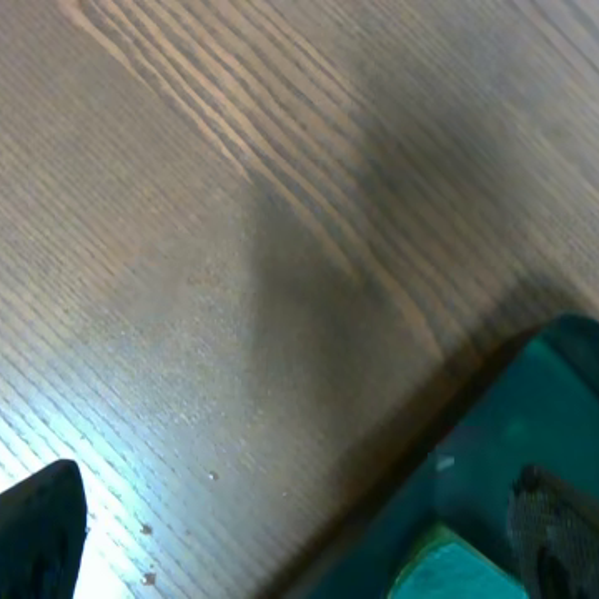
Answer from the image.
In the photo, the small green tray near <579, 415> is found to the right of the gripper.
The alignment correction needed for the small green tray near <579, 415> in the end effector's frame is 15 cm right and 11 cm down.
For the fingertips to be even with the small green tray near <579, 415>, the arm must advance 16 cm.
